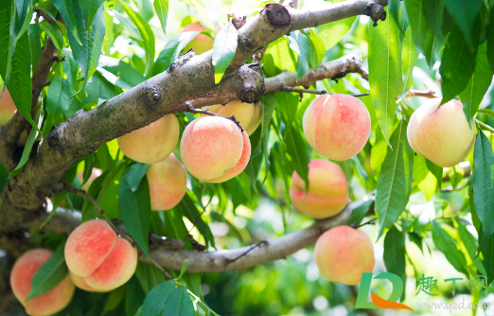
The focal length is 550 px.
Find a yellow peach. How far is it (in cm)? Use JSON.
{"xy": [214, 149], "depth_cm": 49.4}
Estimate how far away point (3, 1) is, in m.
0.43
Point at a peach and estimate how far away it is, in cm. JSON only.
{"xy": [99, 256], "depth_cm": 61.6}
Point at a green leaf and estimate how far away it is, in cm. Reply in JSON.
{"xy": [385, 72], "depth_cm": 53.4}
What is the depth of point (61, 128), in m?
0.56
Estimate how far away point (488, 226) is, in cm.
52.7
